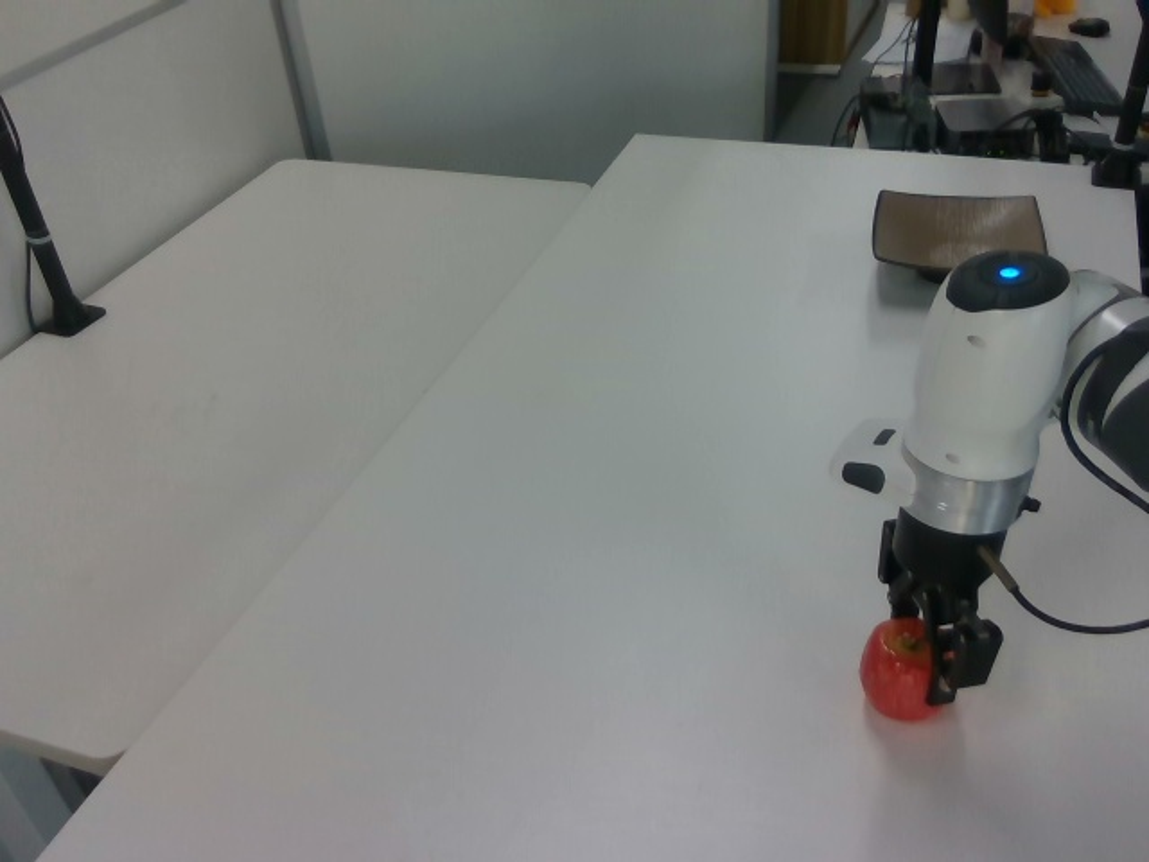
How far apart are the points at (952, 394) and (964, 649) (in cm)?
19.9
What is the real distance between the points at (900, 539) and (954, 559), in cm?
4.3
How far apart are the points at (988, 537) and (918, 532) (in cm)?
4.6
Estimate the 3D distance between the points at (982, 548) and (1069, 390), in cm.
12.6
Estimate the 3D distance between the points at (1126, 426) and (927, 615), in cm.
21.6
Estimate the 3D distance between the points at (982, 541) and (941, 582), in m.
0.04
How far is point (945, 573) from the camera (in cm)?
77.2
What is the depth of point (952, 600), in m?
0.79
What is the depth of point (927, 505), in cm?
74.3
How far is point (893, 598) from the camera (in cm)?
88.2
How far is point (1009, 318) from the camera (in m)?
0.65
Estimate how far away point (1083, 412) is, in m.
0.70
